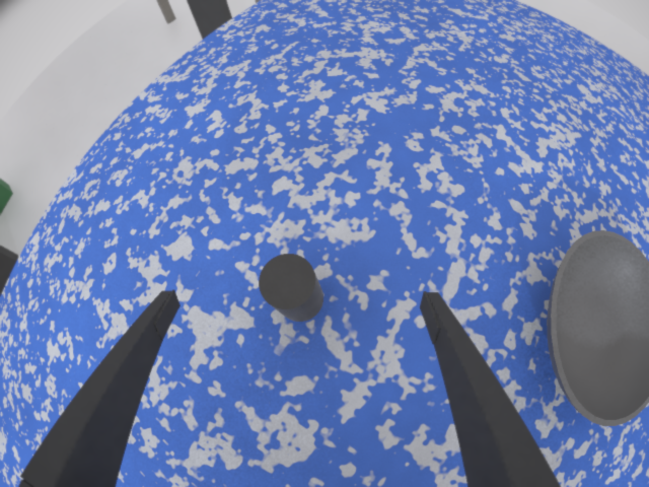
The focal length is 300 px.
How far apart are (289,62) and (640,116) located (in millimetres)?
375

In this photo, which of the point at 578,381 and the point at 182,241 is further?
the point at 182,241

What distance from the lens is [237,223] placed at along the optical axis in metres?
0.163

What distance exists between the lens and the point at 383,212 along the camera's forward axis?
15.7 centimetres

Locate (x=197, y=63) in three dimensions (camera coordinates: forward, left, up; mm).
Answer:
(243, 125, 177)

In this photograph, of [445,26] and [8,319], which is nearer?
[8,319]

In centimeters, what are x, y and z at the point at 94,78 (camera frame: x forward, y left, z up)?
(155.5, 170.7, 122.5)

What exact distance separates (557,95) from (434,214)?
188 millimetres

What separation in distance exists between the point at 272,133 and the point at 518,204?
0.160 metres

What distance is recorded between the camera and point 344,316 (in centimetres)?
13.8

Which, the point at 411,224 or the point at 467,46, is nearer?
the point at 411,224

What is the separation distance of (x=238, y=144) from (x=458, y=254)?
0.493 feet

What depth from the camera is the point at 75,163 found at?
1.161 m

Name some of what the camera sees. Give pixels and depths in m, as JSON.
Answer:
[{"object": "bowl", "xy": [601, 328], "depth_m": 0.113}, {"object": "cap", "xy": [291, 287], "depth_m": 0.114}]

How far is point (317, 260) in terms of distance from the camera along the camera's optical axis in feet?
0.493

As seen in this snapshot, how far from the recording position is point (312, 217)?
6.30 inches

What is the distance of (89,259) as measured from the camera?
0.166m

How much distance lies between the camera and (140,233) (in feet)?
0.553
